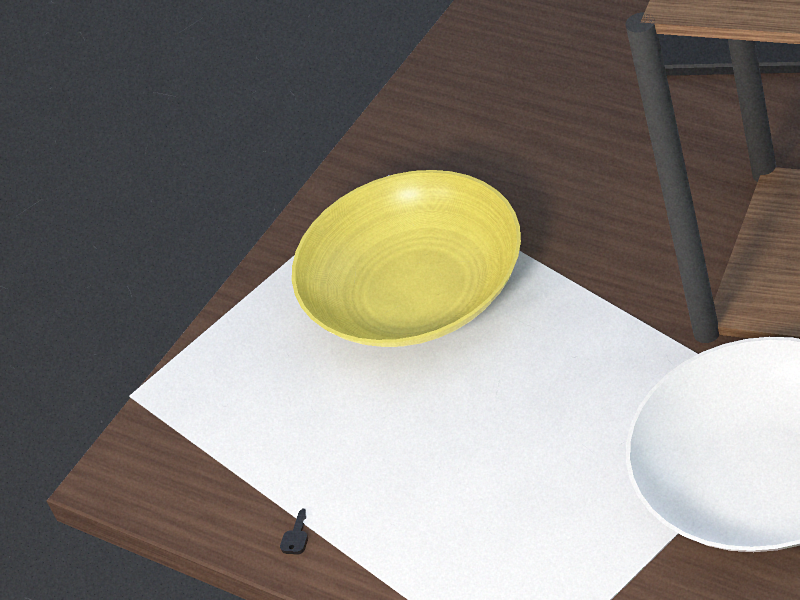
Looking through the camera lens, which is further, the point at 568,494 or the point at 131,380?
the point at 131,380

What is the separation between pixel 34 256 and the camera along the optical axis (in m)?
3.19

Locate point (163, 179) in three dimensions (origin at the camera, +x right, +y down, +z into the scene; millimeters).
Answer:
(-309, -157, 3233)

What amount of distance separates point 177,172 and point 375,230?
1.32m

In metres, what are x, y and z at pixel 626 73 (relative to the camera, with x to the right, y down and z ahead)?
(0.185, -0.185, 2.025)

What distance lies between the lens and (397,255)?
1.94 metres

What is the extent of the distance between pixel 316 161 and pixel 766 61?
127.4 cm

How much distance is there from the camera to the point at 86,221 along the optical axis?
321.2cm

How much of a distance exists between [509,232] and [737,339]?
0.20 meters

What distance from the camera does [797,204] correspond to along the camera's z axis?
6.134 feet

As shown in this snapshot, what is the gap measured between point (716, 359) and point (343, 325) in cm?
29.9

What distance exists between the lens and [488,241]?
1.91 metres

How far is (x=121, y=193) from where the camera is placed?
10.608ft

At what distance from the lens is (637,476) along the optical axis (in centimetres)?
169.4

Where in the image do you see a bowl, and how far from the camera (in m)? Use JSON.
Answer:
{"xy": [406, 258], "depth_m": 1.932}

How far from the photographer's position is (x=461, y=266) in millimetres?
1913

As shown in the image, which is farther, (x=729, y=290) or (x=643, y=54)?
(x=729, y=290)
